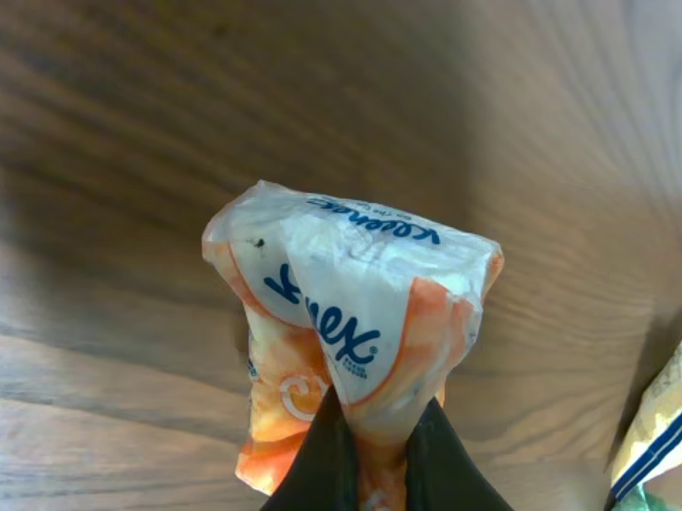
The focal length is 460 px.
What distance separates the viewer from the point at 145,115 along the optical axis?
0.359ft

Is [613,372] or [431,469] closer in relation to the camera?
[431,469]

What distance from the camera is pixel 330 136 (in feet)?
0.463

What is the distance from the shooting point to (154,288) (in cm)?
12.1

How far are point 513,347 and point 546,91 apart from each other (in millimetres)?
130

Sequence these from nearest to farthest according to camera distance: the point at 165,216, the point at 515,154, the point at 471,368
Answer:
1. the point at 165,216
2. the point at 515,154
3. the point at 471,368

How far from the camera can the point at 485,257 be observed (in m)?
0.084

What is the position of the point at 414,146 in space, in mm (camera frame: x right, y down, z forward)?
(26, -39, 163)

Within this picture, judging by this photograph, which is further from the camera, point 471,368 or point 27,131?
point 471,368

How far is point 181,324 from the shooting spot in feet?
0.419

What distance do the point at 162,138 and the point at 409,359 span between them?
8.0 cm

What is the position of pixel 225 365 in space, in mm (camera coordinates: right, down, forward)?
(-34, 33, 139)

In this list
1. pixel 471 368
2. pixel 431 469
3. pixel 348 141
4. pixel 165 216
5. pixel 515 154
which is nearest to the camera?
pixel 431 469

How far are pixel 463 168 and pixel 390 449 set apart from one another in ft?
0.432

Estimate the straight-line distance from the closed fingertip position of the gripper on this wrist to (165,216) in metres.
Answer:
0.070

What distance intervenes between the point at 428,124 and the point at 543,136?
0.080 metres

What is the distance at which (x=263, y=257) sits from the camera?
8.4cm

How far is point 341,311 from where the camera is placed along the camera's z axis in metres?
0.075

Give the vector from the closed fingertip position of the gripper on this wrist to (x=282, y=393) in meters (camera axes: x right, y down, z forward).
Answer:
(-0.018, -0.003, 0.010)

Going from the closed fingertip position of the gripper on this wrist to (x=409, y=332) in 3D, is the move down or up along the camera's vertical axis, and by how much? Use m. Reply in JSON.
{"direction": "up", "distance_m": 0.022}

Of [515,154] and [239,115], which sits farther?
[515,154]

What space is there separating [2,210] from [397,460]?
0.305 feet

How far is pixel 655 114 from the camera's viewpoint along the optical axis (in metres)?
0.283

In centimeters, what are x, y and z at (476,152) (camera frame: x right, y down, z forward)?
(5.6, -4.2, 18.5)

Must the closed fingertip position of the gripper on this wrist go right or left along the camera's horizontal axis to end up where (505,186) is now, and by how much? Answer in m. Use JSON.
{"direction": "right", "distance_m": 0.068}

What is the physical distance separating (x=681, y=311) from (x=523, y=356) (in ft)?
0.972

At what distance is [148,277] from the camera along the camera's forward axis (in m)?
0.119
